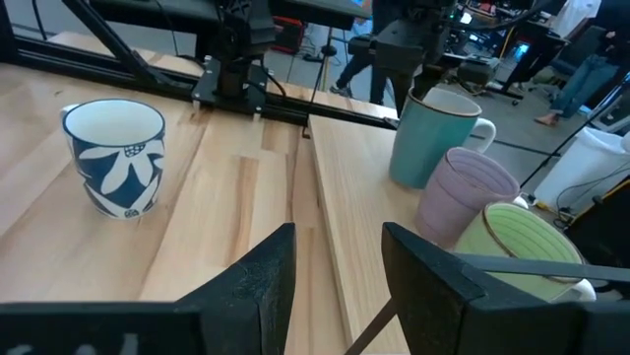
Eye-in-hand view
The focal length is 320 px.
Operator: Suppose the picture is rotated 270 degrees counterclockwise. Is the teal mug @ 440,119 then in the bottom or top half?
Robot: bottom
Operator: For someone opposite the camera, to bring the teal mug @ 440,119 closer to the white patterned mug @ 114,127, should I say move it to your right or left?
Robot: right
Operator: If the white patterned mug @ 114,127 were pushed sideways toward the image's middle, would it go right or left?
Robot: right
